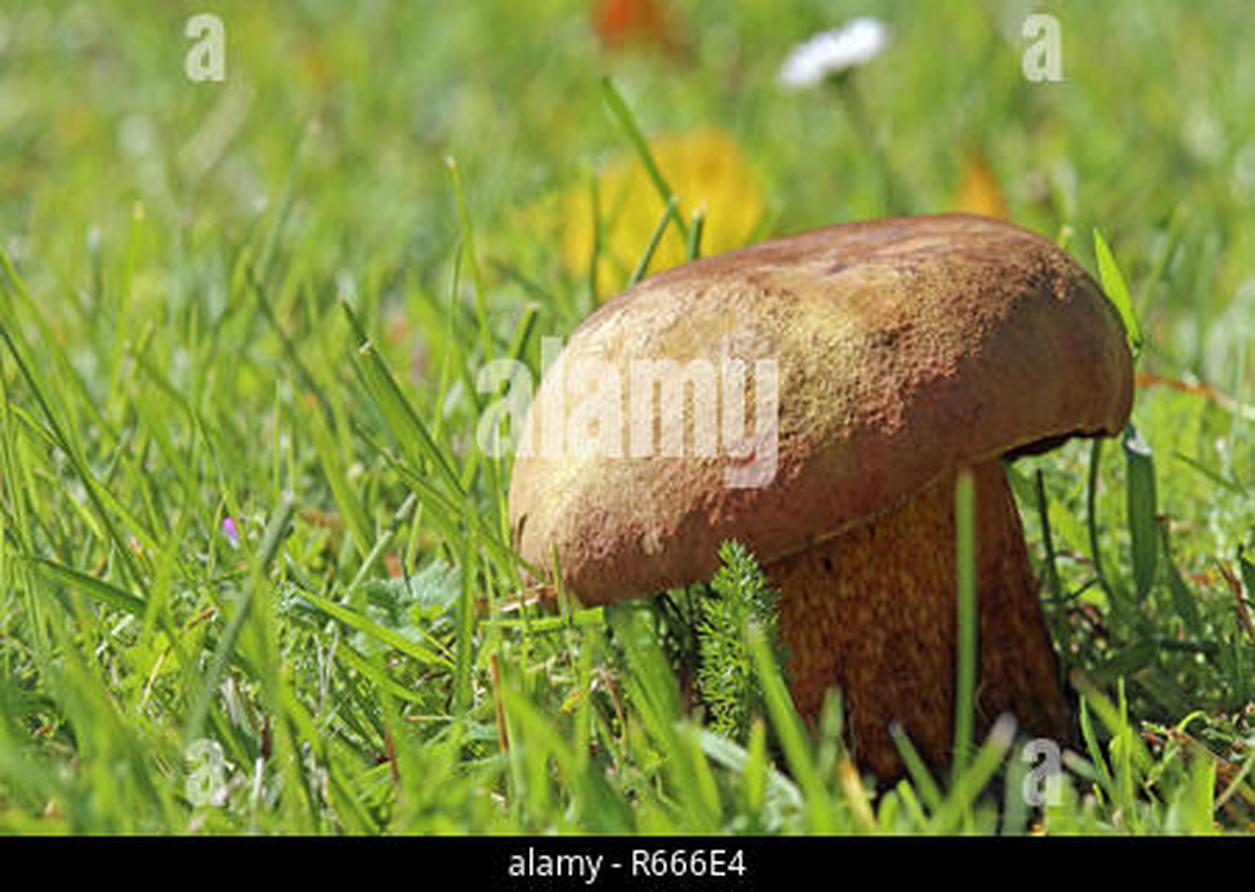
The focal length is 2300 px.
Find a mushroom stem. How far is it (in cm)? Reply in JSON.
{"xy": [913, 625], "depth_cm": 39.7}
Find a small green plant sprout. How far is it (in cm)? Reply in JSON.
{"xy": [732, 639], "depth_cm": 37.4}
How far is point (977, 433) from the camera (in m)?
0.357
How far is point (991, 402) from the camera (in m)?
0.358
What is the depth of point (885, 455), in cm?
35.5
